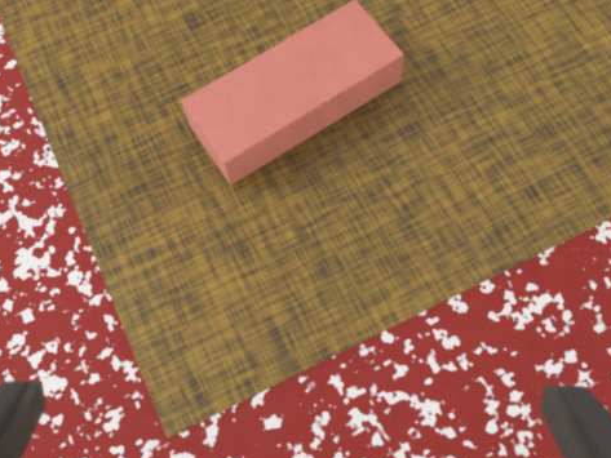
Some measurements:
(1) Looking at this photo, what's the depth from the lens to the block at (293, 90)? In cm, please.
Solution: around 30.5 cm
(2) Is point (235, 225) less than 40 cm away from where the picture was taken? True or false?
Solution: true
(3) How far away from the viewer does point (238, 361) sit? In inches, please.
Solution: around 11.3 in
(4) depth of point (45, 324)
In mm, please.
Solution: around 296 mm
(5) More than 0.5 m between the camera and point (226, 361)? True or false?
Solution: false
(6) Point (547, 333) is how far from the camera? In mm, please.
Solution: around 290 mm
